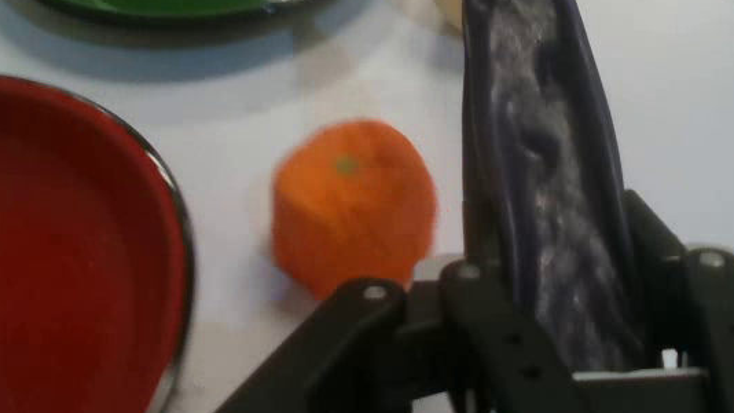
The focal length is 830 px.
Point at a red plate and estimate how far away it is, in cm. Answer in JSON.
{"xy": [77, 247], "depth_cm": 31.9}
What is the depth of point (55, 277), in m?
0.312
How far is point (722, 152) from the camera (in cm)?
37.0
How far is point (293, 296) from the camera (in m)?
0.316
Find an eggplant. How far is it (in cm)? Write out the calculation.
Location: (545, 212)
Endpoints: (464, 107), (601, 85)
Size in pixels = √((601 - 464)² + (107 - 85)²) = 139 px
Physical size ≈ 3.0 cm
Distance from the camera = focal length · physical size / size in pixels = 830 · 3.0 / 139 = 17.9 cm
